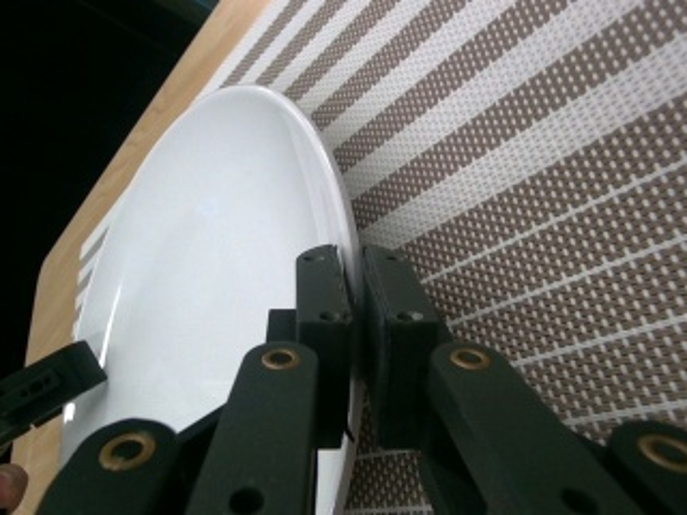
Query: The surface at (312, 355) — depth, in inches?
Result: Roughly 2.8in.
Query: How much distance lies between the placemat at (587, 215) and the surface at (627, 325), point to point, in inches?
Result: Roughly 0.9in.
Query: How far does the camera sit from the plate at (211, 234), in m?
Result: Roughly 0.182m.
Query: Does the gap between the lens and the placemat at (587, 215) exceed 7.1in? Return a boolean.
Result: False
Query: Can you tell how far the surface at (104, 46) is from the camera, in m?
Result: Roughly 1.041m.
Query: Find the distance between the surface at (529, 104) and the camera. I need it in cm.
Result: Roughly 11.0cm.
